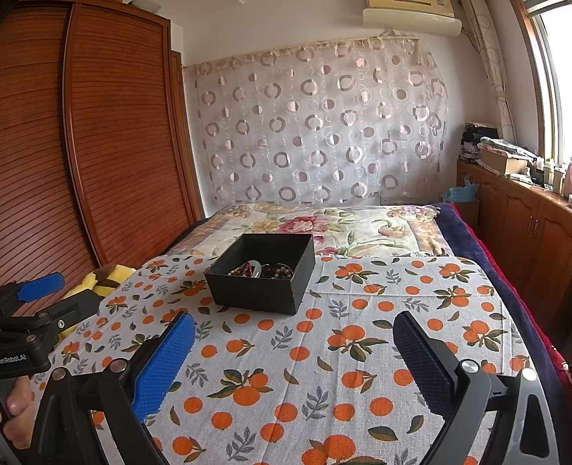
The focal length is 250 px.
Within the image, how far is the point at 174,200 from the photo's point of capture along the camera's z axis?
1.306m

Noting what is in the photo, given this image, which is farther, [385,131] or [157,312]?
[385,131]

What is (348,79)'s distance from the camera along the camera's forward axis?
173.5 centimetres

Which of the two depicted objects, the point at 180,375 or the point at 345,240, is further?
the point at 345,240

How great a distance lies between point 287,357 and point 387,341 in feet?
0.375

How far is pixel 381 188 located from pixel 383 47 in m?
1.307

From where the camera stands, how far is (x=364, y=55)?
1.605 meters

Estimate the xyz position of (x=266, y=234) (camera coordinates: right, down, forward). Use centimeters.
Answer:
(-3.2, 0.4, 41.2)

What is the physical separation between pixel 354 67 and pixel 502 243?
1.767 metres

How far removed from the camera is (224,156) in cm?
224.5

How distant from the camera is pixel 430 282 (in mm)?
314

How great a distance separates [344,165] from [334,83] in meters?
0.746

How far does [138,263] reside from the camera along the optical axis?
100.6cm

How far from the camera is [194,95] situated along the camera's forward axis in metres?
2.041

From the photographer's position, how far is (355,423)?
158mm

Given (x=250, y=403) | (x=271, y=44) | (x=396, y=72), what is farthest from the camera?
(x=271, y=44)

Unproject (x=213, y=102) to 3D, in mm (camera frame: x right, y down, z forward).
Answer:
(-697, -1248, 2045)

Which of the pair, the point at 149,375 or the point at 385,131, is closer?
the point at 149,375

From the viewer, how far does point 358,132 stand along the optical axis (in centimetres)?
190.6

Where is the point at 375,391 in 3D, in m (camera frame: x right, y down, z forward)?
(0.084, 0.149, 0.184)

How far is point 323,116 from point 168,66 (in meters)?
1.310

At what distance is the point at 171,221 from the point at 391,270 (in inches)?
48.20

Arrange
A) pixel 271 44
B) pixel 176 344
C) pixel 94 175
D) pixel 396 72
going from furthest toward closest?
pixel 271 44, pixel 396 72, pixel 94 175, pixel 176 344
